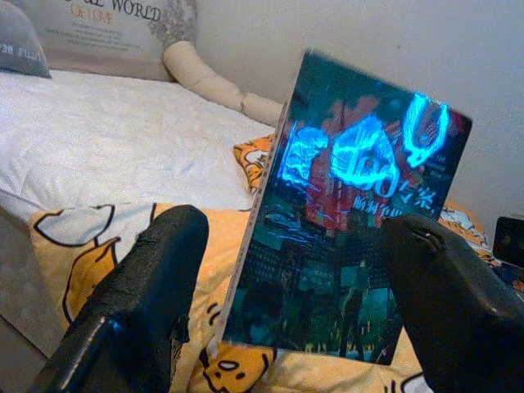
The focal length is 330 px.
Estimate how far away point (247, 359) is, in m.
0.438
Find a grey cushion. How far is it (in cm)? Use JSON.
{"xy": [22, 55], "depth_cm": 106.2}
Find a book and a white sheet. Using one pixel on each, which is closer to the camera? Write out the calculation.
Book: at (366, 151), depth ≈ 24.1 cm
White sheet: at (88, 139), depth ≈ 85.2 cm
Depths: 24.1 < 85.2
Closer to the camera: book
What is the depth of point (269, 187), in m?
0.230
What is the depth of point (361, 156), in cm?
24.1
